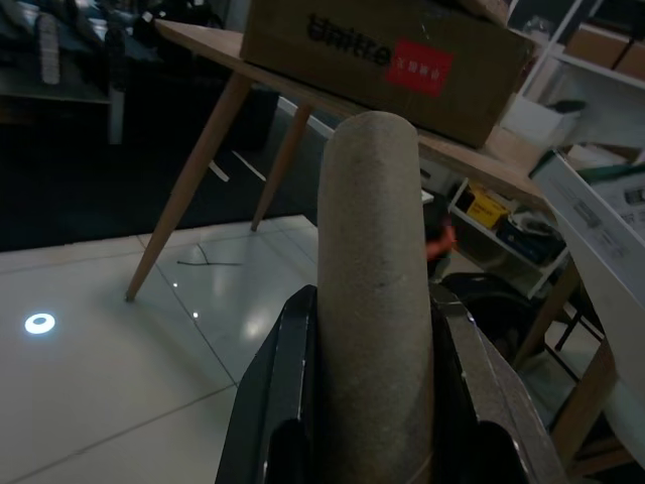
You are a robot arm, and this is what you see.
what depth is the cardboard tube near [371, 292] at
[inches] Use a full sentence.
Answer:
The cardboard tube near [371, 292] lies at roughly 3.0 in from the camera.
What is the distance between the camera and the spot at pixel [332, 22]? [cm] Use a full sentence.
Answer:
The camera is separated from the spot at pixel [332, 22] by 66.4 cm.
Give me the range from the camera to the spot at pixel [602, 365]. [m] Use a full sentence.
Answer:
Measured from the camera, the spot at pixel [602, 365] is 0.732 m away.
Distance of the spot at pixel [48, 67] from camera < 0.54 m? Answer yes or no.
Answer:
no
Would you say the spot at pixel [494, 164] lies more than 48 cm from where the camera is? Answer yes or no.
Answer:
yes
